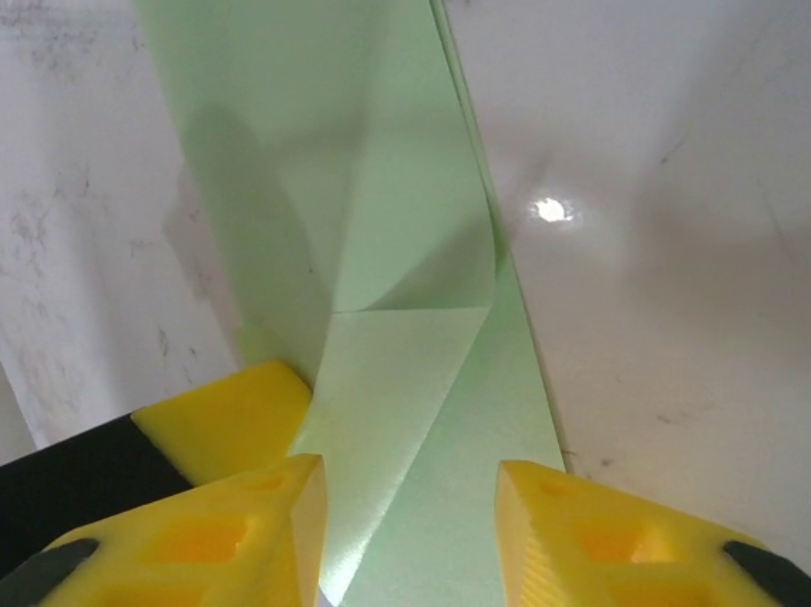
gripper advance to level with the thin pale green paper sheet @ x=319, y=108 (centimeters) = 4.6
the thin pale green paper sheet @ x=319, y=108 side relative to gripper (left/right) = left
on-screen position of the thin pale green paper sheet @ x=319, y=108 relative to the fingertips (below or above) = above
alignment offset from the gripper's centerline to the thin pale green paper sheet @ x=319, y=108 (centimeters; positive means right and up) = -1.9, 5.4
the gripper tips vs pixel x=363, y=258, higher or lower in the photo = lower
